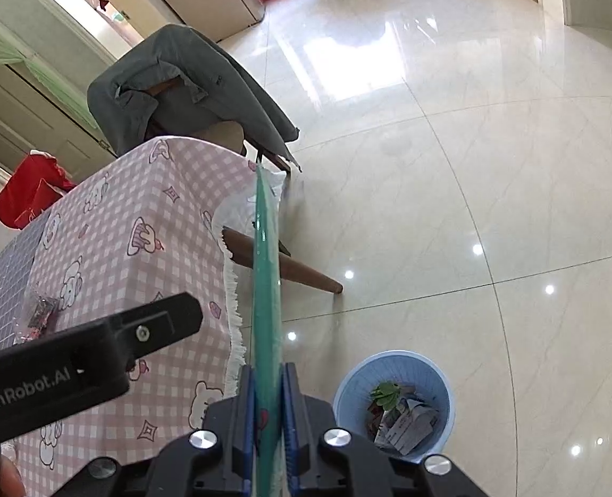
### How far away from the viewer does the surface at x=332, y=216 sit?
1176 mm

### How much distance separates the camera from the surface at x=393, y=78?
1496 mm

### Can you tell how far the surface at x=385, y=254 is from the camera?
1016 mm

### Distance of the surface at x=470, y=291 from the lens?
851 mm

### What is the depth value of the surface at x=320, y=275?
900 mm

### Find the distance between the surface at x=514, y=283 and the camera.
808 mm

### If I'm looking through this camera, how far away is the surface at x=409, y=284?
936 mm

